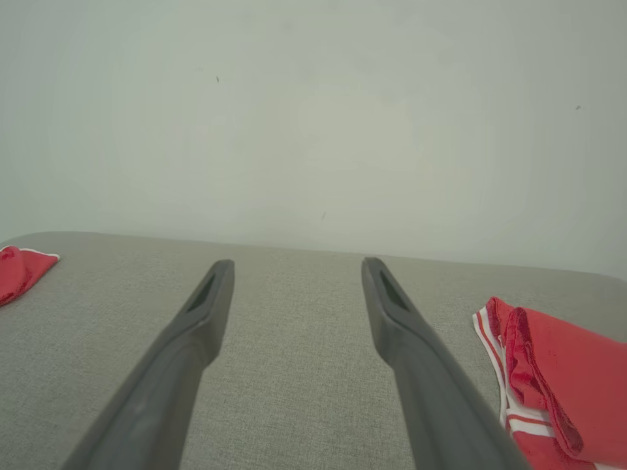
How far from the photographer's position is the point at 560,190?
1.700 ft

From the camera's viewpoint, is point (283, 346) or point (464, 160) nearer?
point (283, 346)

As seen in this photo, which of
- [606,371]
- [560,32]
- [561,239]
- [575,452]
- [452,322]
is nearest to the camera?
[575,452]

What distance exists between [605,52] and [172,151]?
0.713 metres

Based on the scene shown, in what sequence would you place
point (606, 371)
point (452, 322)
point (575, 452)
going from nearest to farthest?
point (575, 452) → point (606, 371) → point (452, 322)

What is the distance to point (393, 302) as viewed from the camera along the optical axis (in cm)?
9.1

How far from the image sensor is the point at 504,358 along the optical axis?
26.6 centimetres

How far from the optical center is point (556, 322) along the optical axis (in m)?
0.265

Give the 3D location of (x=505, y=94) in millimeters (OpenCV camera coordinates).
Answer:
(286, -210, 486)

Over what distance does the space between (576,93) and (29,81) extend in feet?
3.220

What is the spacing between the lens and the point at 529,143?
1.650 ft

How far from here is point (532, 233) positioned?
55.1 cm

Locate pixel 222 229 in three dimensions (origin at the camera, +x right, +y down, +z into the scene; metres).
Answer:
(-0.193, -0.012, 0.675)

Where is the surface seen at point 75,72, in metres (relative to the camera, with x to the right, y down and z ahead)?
(-0.456, -0.313, 0.609)

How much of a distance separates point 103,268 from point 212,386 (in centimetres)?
28.6

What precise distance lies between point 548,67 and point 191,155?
1.972ft

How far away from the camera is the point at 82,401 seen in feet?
0.795

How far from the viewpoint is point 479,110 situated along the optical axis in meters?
0.501

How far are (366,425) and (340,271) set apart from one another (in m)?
0.216

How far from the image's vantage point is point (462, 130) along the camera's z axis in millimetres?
516

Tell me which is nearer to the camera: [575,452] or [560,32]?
[575,452]

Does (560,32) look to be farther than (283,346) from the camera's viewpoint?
Yes

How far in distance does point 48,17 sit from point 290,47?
1.537 ft
